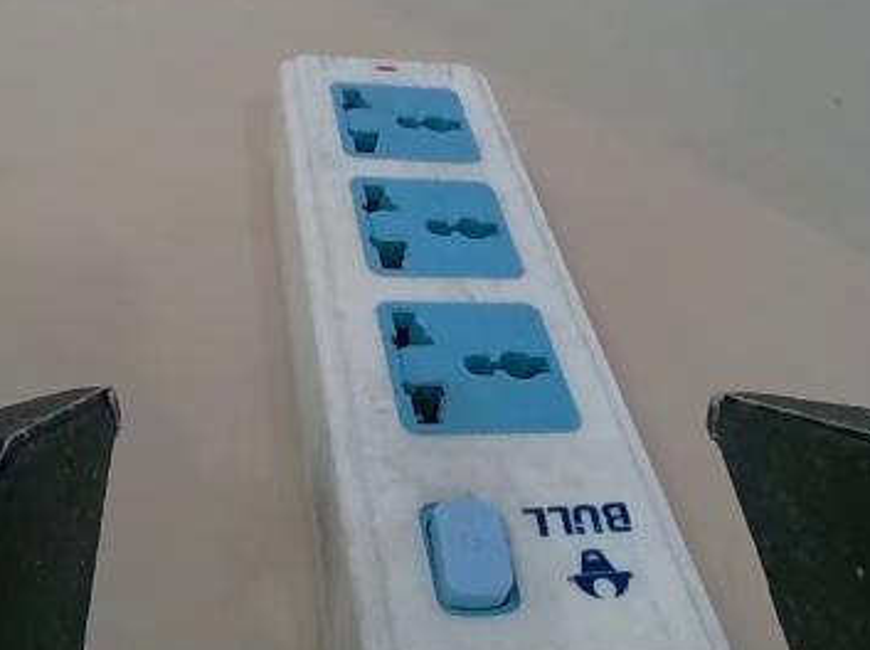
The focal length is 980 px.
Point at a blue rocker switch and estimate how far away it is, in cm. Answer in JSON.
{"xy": [464, 533], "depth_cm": 14.9}
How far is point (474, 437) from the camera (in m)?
0.158
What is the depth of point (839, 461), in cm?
8.0
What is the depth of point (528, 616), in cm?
14.4
